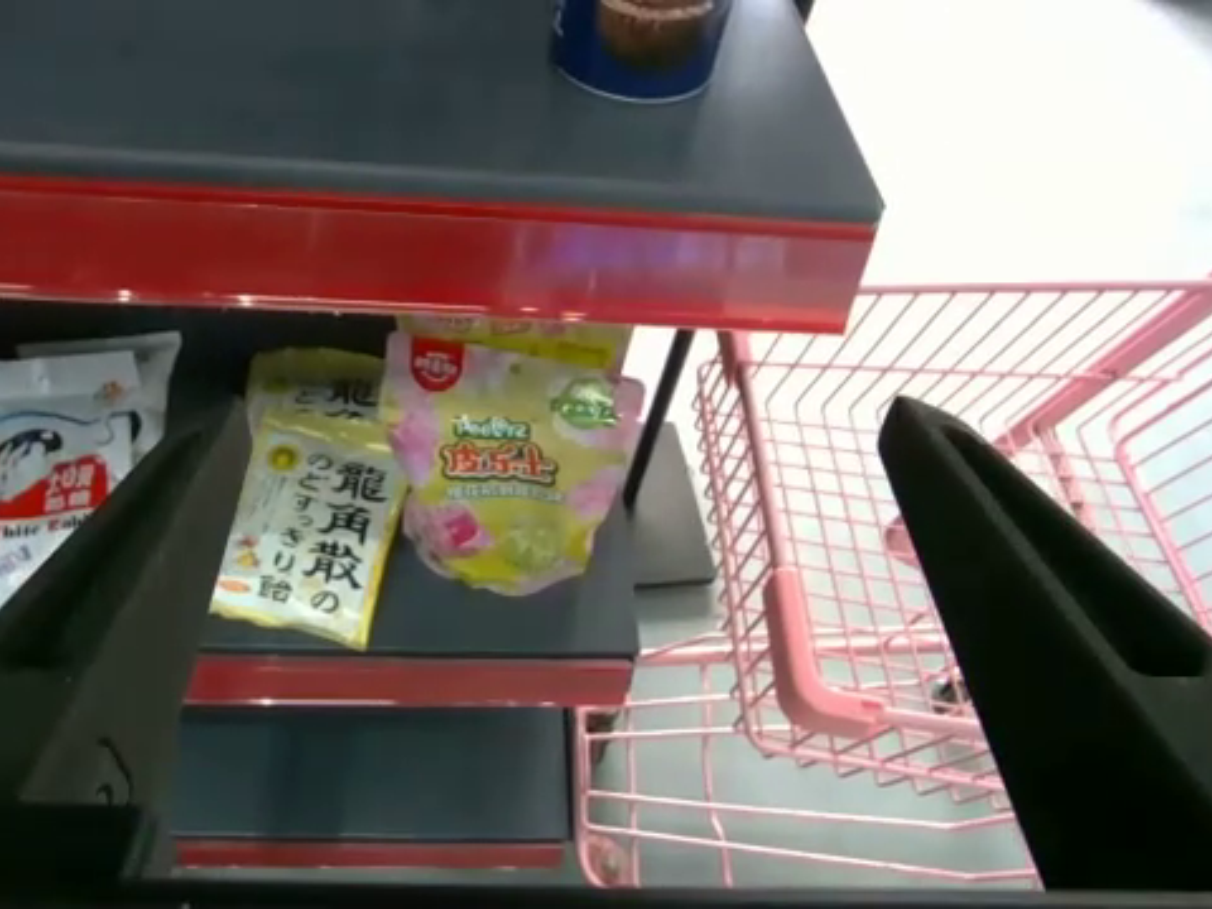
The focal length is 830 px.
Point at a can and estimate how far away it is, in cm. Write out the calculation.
Pixel: (632, 46)
Edges: (554, 51), (715, 51)
Size in the image = 715 - 554 = 161 px
True size ≈ 6.1 cm
Distance from the camera = focal length · true size / size in the image = 830 · 6.1 / 161 = 31.4 cm
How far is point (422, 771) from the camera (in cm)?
95.8
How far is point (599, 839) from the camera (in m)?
0.931
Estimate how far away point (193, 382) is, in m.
0.744
